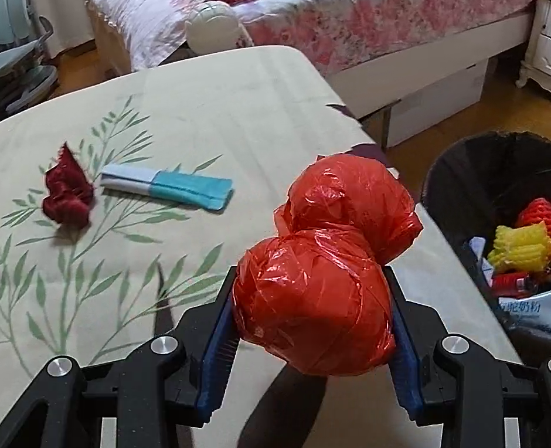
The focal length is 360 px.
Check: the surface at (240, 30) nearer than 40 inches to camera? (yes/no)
yes
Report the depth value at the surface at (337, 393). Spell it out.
five inches
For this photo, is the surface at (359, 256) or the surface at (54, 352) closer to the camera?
the surface at (359, 256)
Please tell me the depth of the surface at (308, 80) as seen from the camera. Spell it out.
twelve inches
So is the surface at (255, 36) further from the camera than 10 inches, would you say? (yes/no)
yes
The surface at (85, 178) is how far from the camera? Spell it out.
nine inches
